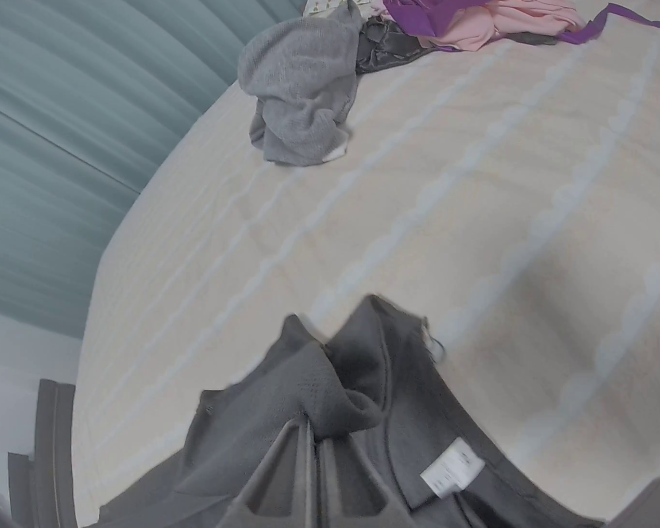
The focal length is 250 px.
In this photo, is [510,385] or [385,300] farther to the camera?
[385,300]

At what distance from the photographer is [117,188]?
44.29 inches

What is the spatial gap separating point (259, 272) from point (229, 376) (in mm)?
105

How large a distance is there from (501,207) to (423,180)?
63 millimetres

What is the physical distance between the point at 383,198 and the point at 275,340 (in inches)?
5.71

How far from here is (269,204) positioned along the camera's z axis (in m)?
0.284

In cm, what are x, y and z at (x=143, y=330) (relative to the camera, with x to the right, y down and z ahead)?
(-32.5, 11.0, 35.6)

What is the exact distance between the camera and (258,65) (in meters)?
0.267

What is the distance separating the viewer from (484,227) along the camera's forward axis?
0.495 feet

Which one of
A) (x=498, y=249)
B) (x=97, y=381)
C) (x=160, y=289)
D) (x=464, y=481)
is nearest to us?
(x=464, y=481)

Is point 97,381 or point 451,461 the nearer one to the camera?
point 451,461

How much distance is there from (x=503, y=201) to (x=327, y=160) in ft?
0.570

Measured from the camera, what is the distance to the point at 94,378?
45.6cm

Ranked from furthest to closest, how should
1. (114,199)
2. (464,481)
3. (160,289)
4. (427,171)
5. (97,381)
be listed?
(114,199) > (97,381) > (160,289) > (427,171) > (464,481)

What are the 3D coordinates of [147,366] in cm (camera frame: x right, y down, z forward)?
(-28.1, 15.4, 30.5)

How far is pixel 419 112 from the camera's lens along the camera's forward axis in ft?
0.739

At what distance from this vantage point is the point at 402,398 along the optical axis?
0.406ft

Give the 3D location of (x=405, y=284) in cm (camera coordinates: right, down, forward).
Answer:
(5.1, 1.3, 16.3)

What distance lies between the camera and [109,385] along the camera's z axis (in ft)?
1.232

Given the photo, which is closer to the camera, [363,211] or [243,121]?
[363,211]

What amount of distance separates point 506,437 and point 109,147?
1691 mm

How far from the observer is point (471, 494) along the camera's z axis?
3.36 inches

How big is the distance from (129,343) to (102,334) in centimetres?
31.4
